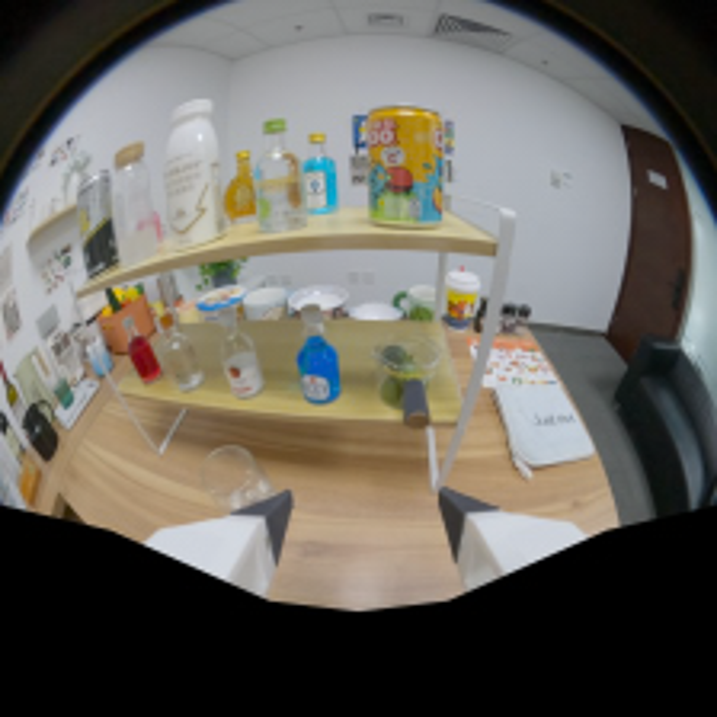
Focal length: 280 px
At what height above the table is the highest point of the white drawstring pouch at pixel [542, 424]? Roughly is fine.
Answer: 2 cm
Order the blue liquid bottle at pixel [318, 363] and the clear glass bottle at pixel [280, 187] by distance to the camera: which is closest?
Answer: the clear glass bottle
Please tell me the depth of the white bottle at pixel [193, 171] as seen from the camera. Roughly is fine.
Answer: 15 cm
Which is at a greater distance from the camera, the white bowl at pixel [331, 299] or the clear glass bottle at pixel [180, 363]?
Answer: the white bowl
